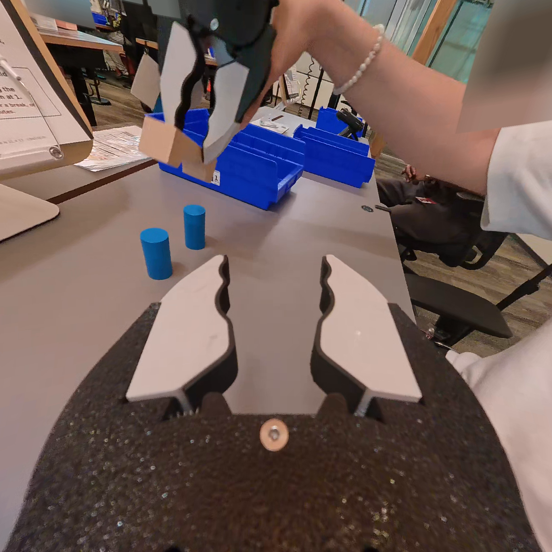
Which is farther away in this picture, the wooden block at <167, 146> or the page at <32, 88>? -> The page.
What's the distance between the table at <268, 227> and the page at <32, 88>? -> 34.1 centimeters.
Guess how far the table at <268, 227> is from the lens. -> 44.9 centimeters.
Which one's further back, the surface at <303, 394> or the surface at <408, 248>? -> The surface at <408, 248>.
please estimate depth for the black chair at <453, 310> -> 44.2 centimeters.
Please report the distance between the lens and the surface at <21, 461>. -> 16.1 centimeters.
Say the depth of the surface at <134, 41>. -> 275.8 centimeters.
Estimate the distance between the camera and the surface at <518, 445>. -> 23.3 centimeters.
